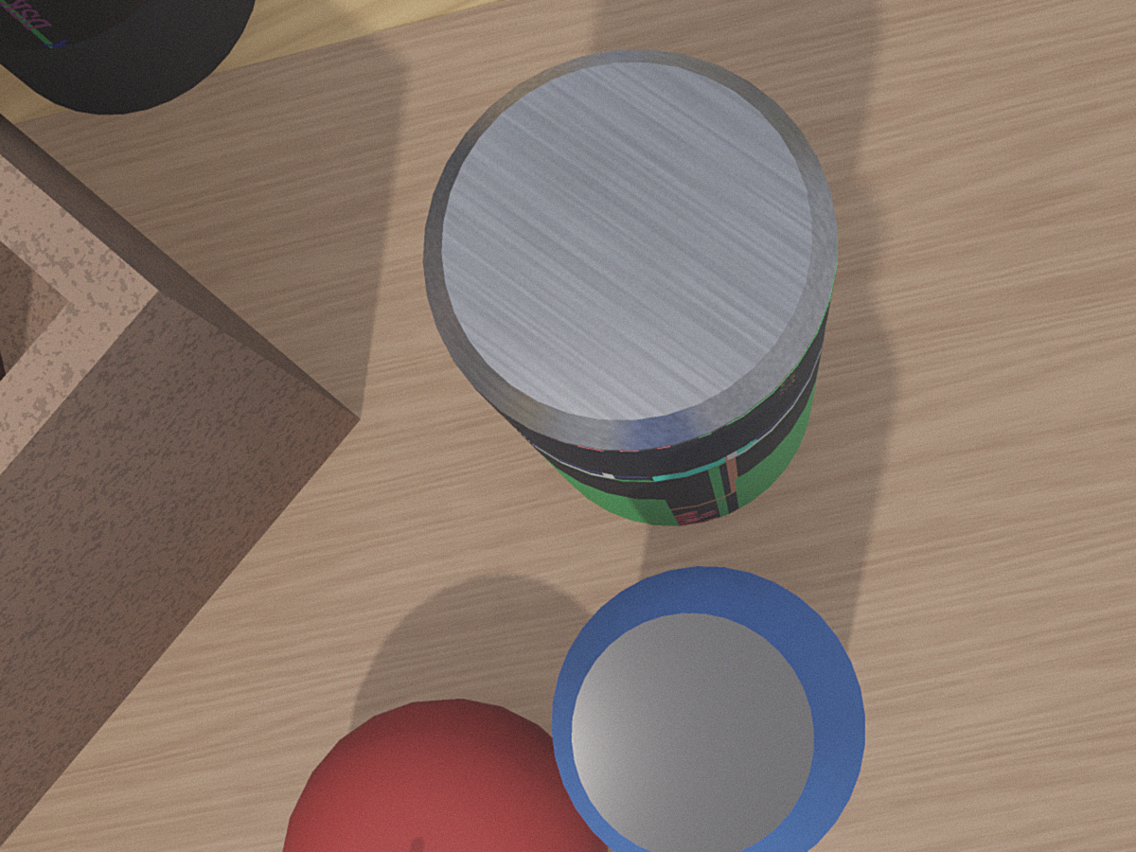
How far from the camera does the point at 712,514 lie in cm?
32.0

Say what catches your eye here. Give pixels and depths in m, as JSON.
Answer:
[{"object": "can", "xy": [639, 278], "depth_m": 0.220}]

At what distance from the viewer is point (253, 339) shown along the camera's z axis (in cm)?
31.2

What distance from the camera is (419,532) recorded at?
0.343m

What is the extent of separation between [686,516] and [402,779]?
84 millimetres

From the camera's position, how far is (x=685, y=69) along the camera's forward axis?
22.5 cm

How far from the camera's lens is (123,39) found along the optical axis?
33.9 centimetres

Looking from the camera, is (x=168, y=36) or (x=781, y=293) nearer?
(x=781, y=293)

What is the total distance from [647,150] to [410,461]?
14.3cm

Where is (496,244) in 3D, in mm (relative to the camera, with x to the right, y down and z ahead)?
(-11, -29, 225)

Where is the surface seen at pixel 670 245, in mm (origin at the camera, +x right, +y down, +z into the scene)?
(16, -28, 221)

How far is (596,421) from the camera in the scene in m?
0.218

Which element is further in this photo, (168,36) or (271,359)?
(168,36)

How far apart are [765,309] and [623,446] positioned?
30 mm

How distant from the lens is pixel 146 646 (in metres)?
0.334

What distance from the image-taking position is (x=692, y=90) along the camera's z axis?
0.225 metres

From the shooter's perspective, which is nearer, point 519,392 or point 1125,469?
point 519,392

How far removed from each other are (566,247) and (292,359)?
0.150m
